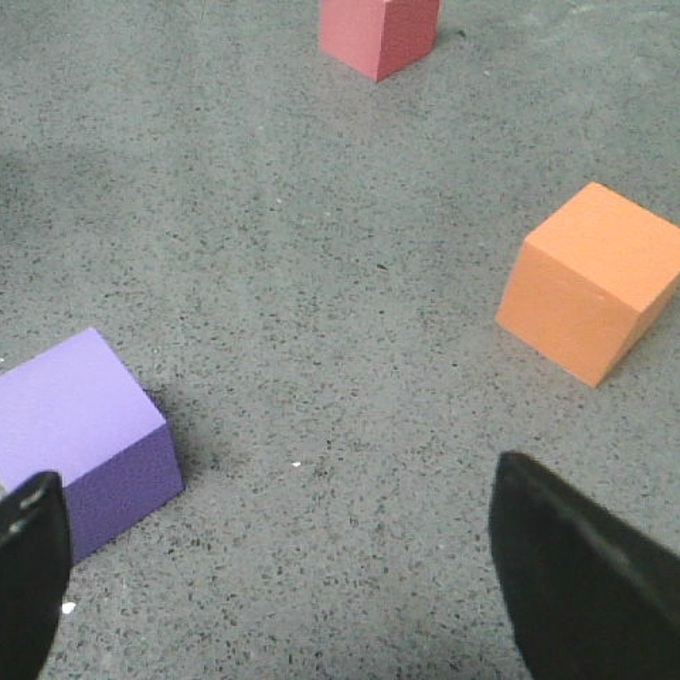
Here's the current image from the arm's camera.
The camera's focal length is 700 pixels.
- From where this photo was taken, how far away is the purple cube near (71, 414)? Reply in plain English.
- Close to 27.1cm.
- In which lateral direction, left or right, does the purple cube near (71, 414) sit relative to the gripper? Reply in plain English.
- Easy: left.
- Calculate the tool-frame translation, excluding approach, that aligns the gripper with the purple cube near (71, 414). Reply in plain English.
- The sideways and vertical offset from the gripper's axis to the purple cube near (71, 414) is 8.2cm to the left and 5.7cm down.
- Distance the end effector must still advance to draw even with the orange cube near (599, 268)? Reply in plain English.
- Looks like 20.7cm.
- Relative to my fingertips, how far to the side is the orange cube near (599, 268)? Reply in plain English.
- Roughly 14.2cm to the right for the orange cube near (599, 268).
